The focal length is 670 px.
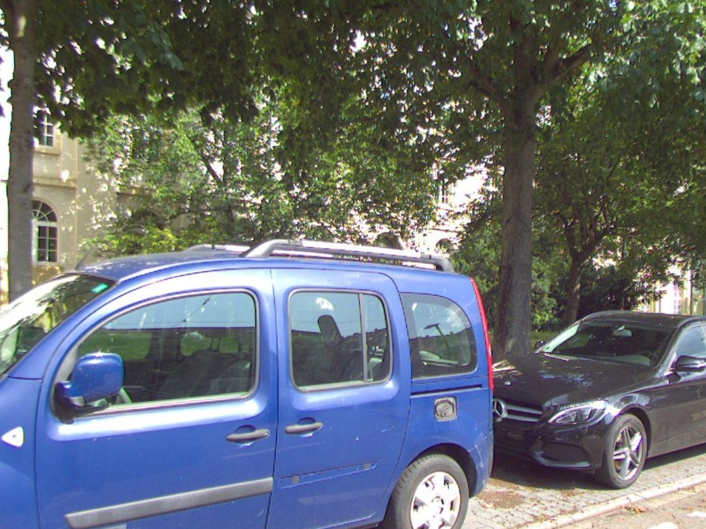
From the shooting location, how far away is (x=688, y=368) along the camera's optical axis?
624cm

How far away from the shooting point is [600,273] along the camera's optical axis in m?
34.1

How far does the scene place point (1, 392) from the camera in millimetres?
2720

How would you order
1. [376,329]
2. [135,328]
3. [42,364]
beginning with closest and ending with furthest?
[42,364] → [135,328] → [376,329]

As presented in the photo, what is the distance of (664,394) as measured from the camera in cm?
592

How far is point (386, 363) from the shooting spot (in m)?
4.07

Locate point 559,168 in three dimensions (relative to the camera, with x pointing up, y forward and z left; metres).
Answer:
(2.25, 16.44, -5.08)

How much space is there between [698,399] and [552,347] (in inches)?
63.6

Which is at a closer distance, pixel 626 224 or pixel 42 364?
pixel 42 364

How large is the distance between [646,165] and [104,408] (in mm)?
15518

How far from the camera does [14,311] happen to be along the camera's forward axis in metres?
3.96

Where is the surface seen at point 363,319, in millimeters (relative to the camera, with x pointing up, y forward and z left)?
(-302, 3789, -61)

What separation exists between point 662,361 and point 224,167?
20.9 meters

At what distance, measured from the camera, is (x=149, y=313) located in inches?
124

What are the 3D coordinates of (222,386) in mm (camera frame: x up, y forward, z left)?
(-684, 3857, 751)

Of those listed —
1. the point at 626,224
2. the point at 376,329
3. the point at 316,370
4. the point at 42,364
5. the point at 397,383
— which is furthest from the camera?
the point at 626,224

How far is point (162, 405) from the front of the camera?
4.50m

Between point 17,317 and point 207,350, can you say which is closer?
point 17,317

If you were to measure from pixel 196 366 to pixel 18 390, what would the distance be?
1.77 metres

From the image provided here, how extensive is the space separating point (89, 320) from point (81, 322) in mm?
40

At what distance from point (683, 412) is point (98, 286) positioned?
5.41 metres

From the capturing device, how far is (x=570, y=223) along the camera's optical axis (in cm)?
2044

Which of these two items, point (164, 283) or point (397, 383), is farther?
point (397, 383)
